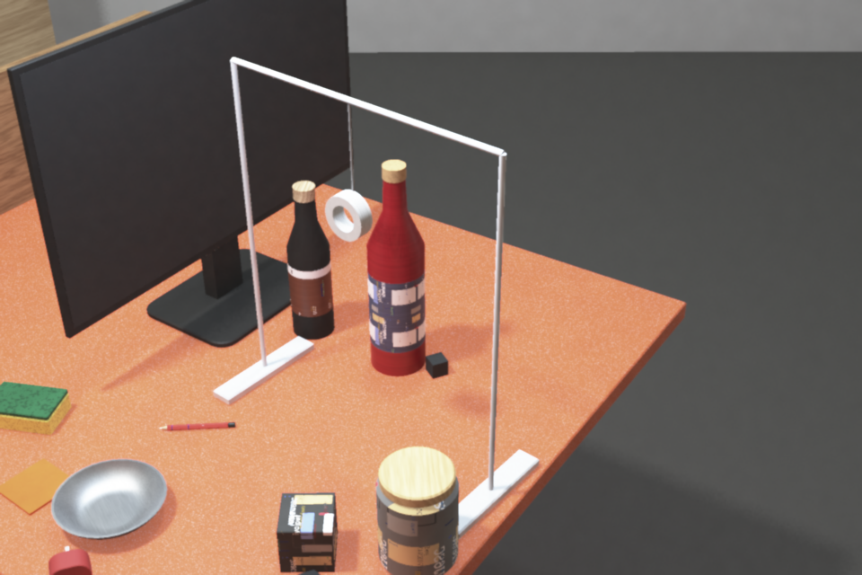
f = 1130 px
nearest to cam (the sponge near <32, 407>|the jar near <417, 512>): The jar.
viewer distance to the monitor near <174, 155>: 5 feet.
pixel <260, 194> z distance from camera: 5 feet.
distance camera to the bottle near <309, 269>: 5 feet.
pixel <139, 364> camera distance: 5 feet.
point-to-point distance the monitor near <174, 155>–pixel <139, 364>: 1 foot.
